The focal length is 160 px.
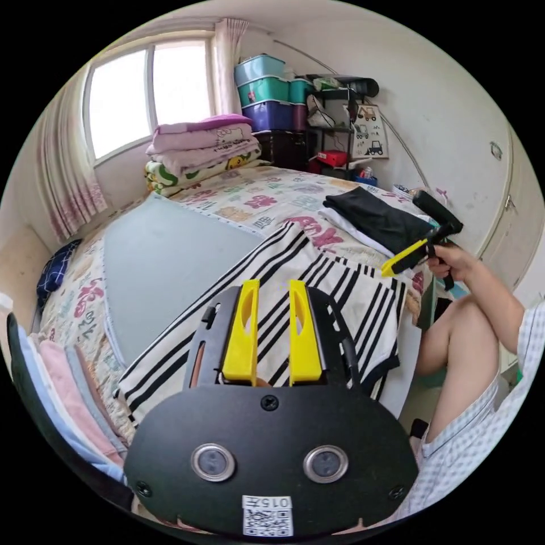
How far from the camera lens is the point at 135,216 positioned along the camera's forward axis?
2.654ft

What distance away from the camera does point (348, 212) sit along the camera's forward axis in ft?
1.68

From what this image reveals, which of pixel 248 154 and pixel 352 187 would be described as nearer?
pixel 352 187

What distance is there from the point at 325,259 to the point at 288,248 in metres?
0.10

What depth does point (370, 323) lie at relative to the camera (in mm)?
279

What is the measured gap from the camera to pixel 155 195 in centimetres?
99.1

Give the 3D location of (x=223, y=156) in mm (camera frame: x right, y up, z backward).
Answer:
(-415, 994, -1053)

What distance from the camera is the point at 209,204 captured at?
757mm

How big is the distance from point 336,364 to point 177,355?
0.29 meters

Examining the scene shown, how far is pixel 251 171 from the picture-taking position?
1205 mm

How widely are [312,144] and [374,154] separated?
2.810ft

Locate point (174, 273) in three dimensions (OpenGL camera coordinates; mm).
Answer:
(-291, 13, -411)

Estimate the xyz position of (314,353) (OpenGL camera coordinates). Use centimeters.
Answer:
(2.0, -3.6, -6.9)

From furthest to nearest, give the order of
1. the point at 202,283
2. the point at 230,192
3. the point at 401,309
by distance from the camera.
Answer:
the point at 230,192 > the point at 202,283 > the point at 401,309

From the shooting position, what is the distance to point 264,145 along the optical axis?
140.6 centimetres

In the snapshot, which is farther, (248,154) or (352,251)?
(248,154)

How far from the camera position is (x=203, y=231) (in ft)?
1.80

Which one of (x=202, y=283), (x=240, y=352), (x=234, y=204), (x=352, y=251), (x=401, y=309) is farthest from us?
(x=234, y=204)

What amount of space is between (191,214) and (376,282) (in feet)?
2.59

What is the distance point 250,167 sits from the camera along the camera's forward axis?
50.37 inches

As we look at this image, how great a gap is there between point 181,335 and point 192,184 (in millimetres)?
1235

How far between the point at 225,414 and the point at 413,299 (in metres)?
0.51

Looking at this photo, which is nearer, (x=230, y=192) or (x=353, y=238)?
(x=353, y=238)
